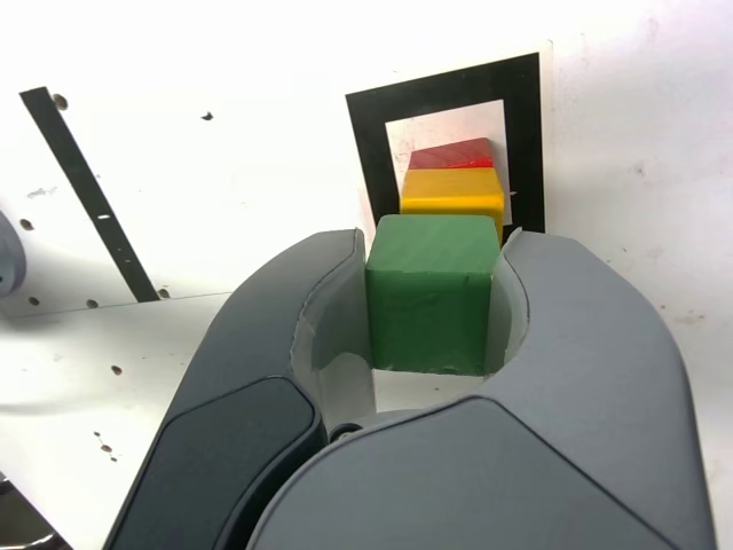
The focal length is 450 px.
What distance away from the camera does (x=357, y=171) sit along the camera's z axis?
0.842 feet

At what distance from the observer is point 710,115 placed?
0.216 m

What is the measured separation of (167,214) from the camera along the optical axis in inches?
11.41

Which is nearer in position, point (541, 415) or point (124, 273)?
point (541, 415)

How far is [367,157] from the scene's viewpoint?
25.2 centimetres

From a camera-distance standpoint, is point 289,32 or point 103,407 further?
point 103,407

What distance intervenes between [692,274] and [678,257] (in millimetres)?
15

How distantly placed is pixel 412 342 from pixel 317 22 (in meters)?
0.177

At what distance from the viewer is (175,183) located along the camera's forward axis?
27.7 cm

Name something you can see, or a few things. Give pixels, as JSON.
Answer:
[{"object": "green cube", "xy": [432, 292]}]

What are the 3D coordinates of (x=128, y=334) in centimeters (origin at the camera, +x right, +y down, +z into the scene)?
(-18.5, 4.6, 35.1)

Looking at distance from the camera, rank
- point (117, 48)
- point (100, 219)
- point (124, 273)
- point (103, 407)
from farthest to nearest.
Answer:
1. point (103, 407)
2. point (124, 273)
3. point (100, 219)
4. point (117, 48)

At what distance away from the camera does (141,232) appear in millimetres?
300

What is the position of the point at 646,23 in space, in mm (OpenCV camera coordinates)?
(129, -115, 202)

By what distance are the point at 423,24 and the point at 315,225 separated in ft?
0.409

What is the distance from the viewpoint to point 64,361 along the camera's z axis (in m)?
0.379

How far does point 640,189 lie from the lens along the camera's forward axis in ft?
0.783

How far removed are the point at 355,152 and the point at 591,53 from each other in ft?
0.412
